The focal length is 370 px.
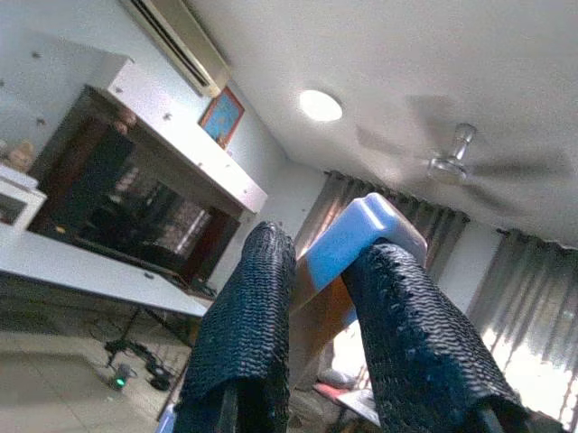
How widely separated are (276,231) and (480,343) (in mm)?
50

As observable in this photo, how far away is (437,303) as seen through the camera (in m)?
0.063

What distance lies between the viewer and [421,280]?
0.069 m

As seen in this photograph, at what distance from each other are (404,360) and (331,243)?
0.136 feet

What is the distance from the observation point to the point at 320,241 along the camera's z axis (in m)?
0.100

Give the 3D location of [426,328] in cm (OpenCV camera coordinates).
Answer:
(2.2, 1.9, 5.8)

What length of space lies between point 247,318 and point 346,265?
0.124 feet

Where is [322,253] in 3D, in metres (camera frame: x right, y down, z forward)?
(0.009, 0.011, 0.097)

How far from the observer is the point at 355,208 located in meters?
0.098

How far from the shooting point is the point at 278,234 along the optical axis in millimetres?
90

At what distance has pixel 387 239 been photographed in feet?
0.298

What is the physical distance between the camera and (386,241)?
0.295 feet

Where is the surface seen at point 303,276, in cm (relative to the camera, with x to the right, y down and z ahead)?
(0.3, 1.7, 9.7)

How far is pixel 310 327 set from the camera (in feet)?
0.360

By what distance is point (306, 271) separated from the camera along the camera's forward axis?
0.098 metres

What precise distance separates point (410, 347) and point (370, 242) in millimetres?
34
